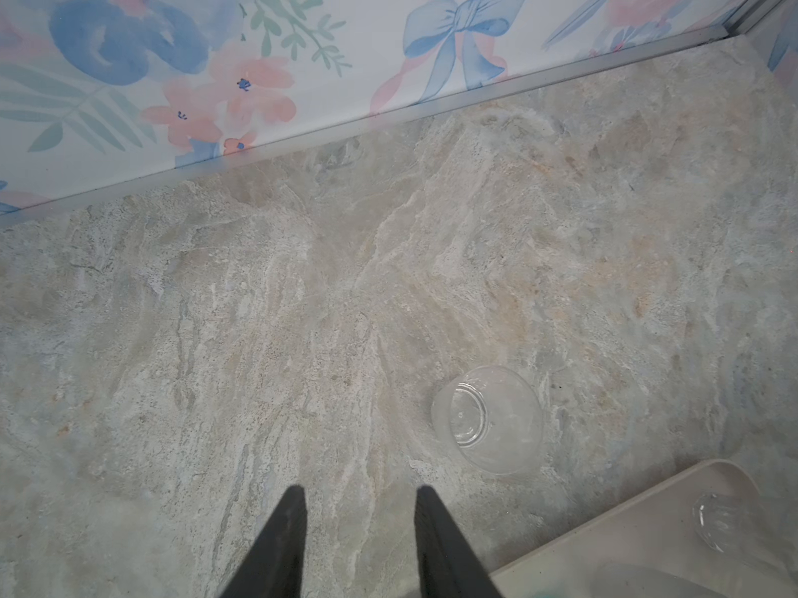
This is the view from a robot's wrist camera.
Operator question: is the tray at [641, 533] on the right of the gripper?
Yes
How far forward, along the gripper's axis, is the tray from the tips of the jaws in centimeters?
12.5
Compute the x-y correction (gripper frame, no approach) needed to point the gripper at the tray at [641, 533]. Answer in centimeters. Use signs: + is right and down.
[25.2, 22.3]
